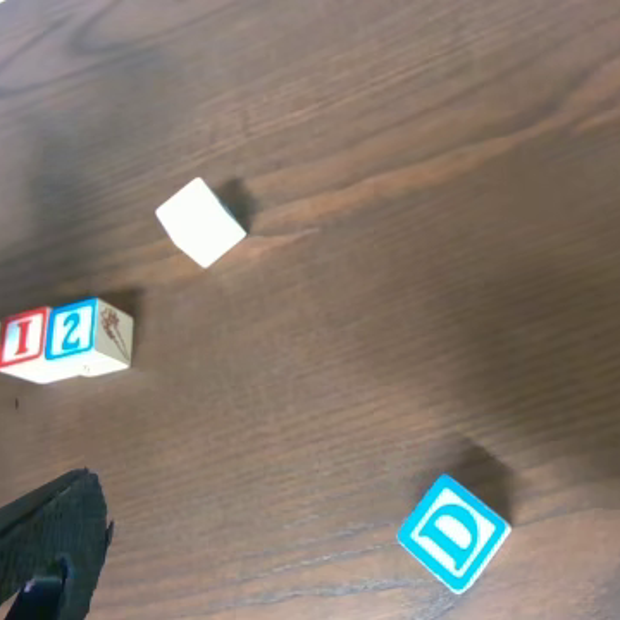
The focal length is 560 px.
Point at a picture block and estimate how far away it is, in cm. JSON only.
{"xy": [88, 345], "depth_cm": 27.4}
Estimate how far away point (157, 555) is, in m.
0.257
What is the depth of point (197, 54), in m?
0.383
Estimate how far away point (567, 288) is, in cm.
25.2
